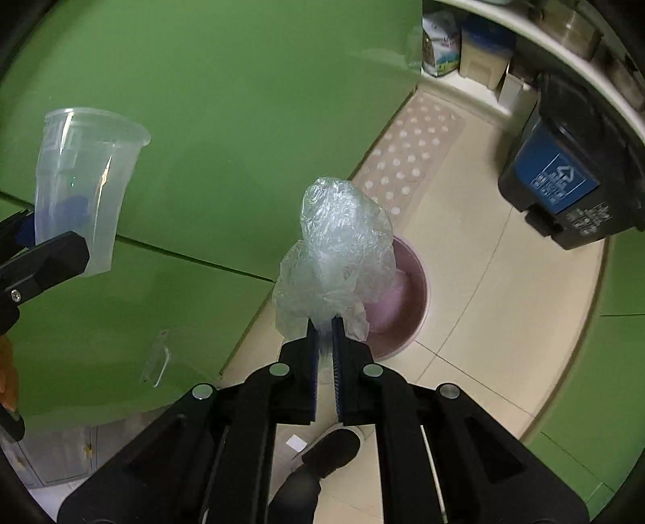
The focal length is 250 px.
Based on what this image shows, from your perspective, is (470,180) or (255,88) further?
(470,180)

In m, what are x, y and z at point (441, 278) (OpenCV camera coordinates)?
(0.319, 0.042, 0.608)

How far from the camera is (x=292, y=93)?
305 mm

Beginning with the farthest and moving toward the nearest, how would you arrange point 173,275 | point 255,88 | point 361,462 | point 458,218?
point 458,218, point 361,462, point 173,275, point 255,88

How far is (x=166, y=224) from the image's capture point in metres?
0.262

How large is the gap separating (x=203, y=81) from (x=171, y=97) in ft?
0.131

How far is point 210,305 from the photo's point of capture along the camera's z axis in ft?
1.452

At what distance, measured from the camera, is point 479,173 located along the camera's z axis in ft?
2.072

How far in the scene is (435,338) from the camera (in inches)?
22.73

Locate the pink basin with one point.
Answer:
(407, 306)

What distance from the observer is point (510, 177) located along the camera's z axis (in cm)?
51.9

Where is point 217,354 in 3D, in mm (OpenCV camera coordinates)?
(-273, 240, 576)

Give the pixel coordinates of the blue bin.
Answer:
(573,190)

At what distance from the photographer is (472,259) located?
59.8cm

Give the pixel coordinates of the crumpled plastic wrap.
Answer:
[343,250]

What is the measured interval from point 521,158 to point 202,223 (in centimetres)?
55.7

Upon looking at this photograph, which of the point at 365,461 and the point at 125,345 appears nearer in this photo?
the point at 125,345

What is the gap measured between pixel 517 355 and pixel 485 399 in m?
0.149

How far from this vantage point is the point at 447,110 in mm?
680

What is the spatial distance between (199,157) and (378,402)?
0.297 meters
